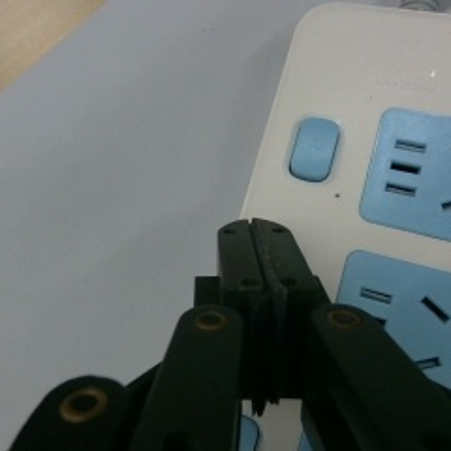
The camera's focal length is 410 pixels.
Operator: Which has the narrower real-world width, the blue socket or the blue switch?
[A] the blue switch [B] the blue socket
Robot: [A] the blue switch
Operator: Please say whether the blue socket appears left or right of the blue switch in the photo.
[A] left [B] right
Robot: [B] right
